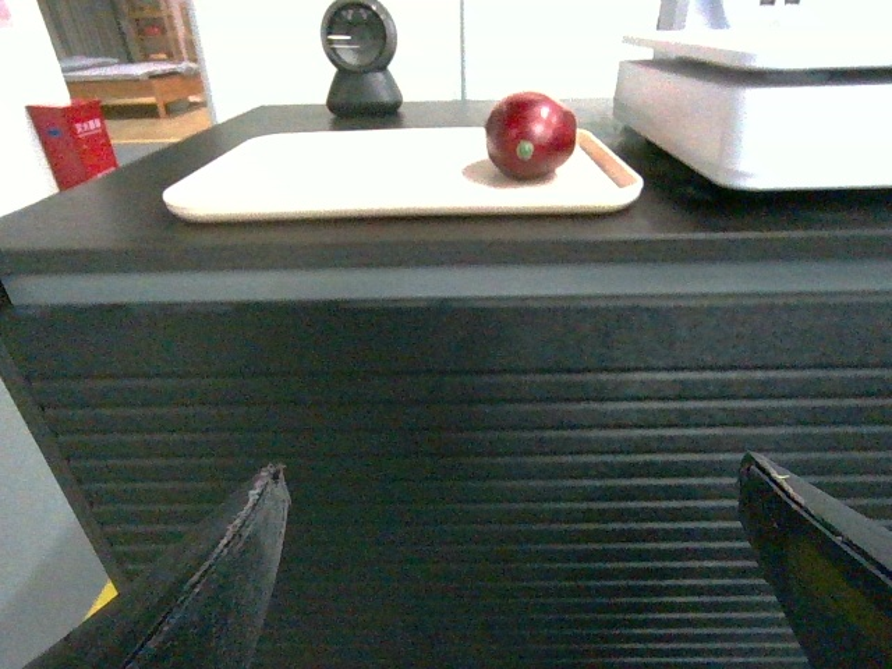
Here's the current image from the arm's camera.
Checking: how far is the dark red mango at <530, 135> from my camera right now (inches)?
14.4 inches, roughly.

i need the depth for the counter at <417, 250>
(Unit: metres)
Its depth is about 0.315 metres.

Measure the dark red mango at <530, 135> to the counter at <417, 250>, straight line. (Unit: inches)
Best guess: 4.7 inches.

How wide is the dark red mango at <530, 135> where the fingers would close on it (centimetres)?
I'd estimate 6.0 centimetres.

